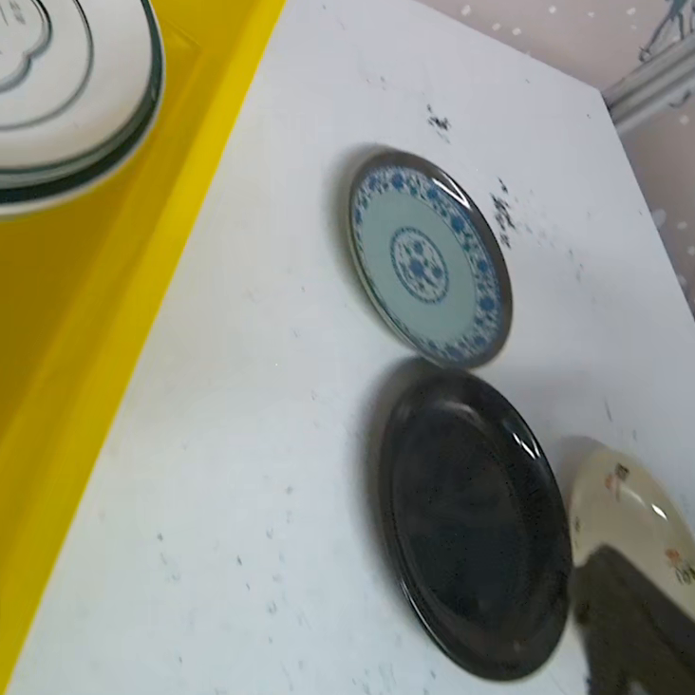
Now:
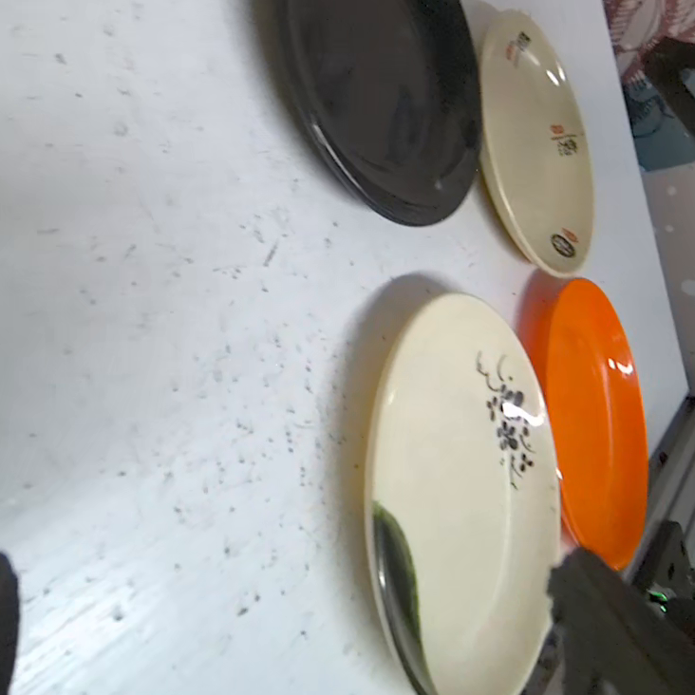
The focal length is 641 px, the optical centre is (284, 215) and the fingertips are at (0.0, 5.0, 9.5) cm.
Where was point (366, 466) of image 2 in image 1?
out of view
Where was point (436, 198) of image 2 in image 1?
[517, 658]
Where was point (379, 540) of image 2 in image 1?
out of view
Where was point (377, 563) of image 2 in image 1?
out of view
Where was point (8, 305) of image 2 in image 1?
out of view
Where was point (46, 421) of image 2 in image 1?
out of view
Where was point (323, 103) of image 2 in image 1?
[420, 574]
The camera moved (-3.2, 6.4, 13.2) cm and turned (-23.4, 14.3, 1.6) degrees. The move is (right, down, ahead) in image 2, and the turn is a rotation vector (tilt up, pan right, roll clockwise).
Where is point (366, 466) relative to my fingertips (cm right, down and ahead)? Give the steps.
Match in image 1: out of view, so can't triangulate
Estimated depth: about 22.1 cm
Right of the camera: about 2.8 cm
Down from the camera: about 8.1 cm
From the fingertips = (right, down, depth) - fingertips = (2.8, 8.1, 22.1) - (0.0, 5.0, 9.5) = (2.8, 3.1, 12.6) cm
Is that point where the fingertips would close? no
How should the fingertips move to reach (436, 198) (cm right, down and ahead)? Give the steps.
Match in image 1: (517, 658)
Lens distortion: small, but non-square pixels can throw off triangulation
Estimated depth: about 27.8 cm
Right of the camera = (x - centre x) * depth / focal length = (436 - 284) * 27.8 / 641 = 6.6 cm
Down from the camera = (y - centre y) * depth / focal length = (198 - 215) * 27.8 / 641 = -0.7 cm
From the fingertips = (right, down, depth) - fingertips = (6.6, -0.7, 27.8) - (0.0, 5.0, 9.5) = (6.6, -5.7, 18.3) cm
Is that point where the fingertips would close? no
